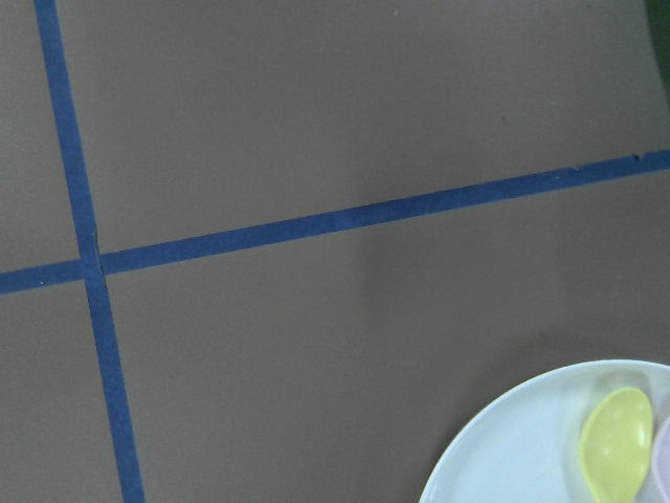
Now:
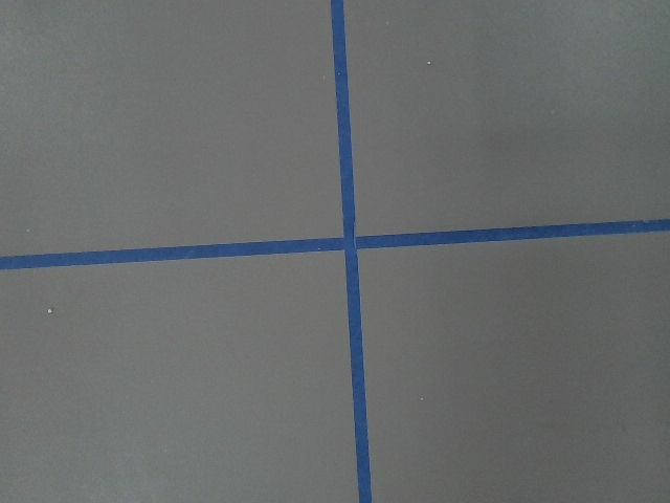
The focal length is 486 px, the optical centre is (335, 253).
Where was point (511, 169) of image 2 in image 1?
[342, 111]
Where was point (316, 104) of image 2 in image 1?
[9, 48]
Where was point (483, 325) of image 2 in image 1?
[330, 373]
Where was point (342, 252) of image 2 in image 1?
[81, 282]
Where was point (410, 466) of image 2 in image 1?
out of view
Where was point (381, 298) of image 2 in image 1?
[155, 351]
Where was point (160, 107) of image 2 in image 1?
out of view
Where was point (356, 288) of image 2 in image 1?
[111, 340]
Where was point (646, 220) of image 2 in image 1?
[576, 166]
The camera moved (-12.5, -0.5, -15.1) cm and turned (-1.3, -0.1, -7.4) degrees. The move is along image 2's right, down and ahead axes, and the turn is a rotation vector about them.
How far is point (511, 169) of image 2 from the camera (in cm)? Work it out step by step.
Same point in image 1: (342, 111)
Lens distortion: small
With the camera's turn undone = (342, 111) rotated by (1.3, 0.1, 7.4) degrees = (362, 101)
Parallax in x = 362 − 511 = -149 px
Pixels from centre = 362 − 335 = 27 px
Depth = (focal length × move right − pixels from centre × move ahead) ÷ parallax = (486 × (-12.5) − 27 × (-15.1)) ÷ (-149) = (-6075 − (-407.7)) ÷ (-149) = -5667.3 ÷ (-149) = 38.0 cm
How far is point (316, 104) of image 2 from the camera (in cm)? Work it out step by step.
Same point in image 1: (9, 48)
Lens distortion: small
With the camera's turn undone = (9, 48) rotated by (1.3, 0.1, 7.4) degrees = (37, -6)
Parallax in x = 37 − 316 = -279 px
Pixels from centre = 37 − 335 = -298 px
Depth = (focal length × move right − pixels from centre × move ahead) ÷ parallax = (486 × (-12.5) − (-298) × (-15.1)) ÷ (-279) = (-6075 − 4499.8) ÷ (-279) = -10574.8 ÷ (-279) = 37.9 cm
